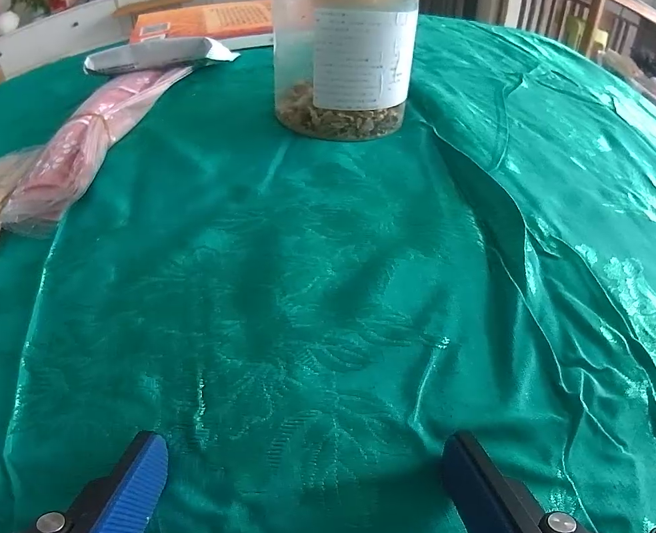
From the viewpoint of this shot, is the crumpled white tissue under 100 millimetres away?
I don't see any crumpled white tissue in this image.

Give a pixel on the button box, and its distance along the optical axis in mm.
The camera can't see the button box from here.

